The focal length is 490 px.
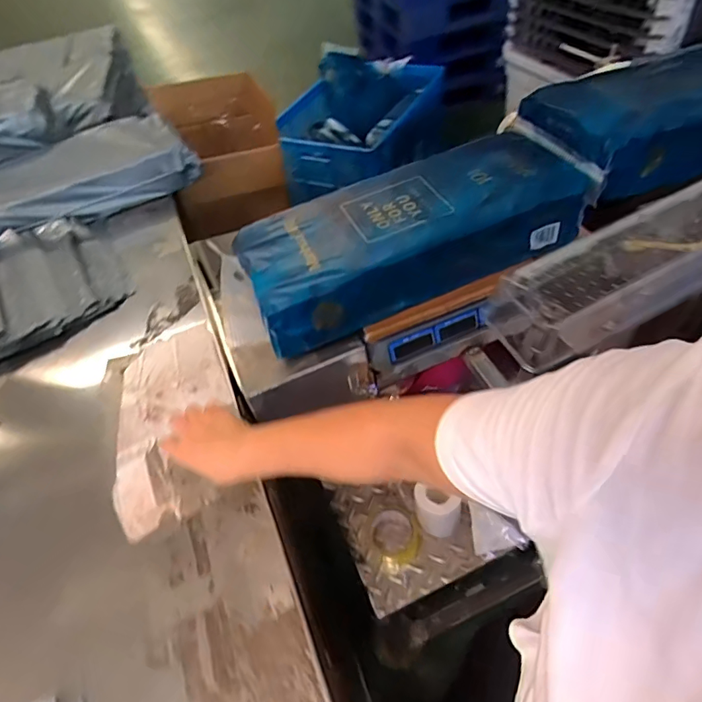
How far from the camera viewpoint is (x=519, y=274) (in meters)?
0.39

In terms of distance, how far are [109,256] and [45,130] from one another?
0.40m

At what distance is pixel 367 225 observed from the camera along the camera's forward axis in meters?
0.77

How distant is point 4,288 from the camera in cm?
101.3

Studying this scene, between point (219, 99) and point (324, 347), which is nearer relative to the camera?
point (324, 347)

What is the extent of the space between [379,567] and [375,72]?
2030 mm

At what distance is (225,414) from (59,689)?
379 millimetres

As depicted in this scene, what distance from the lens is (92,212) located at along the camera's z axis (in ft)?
3.91

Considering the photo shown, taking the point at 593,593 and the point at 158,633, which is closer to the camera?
the point at 593,593

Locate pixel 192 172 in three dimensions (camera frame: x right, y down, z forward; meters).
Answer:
(-0.392, -0.441, 1.214)

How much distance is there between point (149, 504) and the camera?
715 millimetres

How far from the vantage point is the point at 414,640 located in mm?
1158

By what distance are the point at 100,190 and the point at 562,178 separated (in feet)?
3.35

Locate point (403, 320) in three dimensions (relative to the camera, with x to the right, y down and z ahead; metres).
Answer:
(0.084, -0.048, 0.780)

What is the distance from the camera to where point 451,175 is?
809 millimetres

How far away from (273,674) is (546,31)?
1.88 meters

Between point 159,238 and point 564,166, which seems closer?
point 564,166

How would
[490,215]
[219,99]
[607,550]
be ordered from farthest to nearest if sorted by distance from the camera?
1. [219,99]
2. [490,215]
3. [607,550]

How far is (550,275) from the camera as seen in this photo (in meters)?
0.39

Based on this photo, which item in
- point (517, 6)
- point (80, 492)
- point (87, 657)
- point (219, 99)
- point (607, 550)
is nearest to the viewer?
point (607, 550)

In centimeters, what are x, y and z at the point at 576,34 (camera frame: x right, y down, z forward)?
(71.3, -100.1, 155.3)

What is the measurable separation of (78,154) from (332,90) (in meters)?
1.08

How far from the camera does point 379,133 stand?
1.89 m
